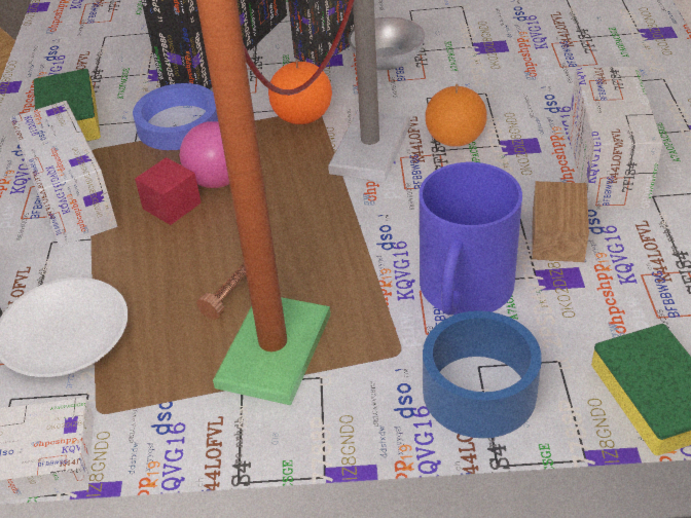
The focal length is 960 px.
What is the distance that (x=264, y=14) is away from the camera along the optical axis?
120.4cm

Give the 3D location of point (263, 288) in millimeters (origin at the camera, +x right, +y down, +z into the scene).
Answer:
(-65, 23, 764)

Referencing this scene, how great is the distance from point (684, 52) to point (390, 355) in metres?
0.570

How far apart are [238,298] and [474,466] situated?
0.897ft

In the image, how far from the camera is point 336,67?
115.9 centimetres

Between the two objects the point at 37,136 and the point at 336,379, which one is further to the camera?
the point at 37,136

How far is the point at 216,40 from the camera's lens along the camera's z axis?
1.999ft

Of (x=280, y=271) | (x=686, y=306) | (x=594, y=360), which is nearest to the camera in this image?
(x=594, y=360)

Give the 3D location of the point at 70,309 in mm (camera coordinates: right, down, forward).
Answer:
(-254, 47, 880)

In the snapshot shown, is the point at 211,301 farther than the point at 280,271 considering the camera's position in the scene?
No

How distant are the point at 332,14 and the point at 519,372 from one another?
536mm

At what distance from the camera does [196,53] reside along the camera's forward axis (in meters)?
1.094

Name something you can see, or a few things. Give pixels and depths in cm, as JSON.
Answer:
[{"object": "box", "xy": [64, 173], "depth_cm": 91.7}, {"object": "sponge", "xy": [661, 389], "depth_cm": 75.1}, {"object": "bolt", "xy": [214, 301], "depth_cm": 85.4}]

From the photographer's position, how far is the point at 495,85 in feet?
3.642

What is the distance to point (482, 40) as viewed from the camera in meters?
1.182

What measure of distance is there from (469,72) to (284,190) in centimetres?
29.0

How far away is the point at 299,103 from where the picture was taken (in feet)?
3.395

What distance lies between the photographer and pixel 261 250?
0.736 metres
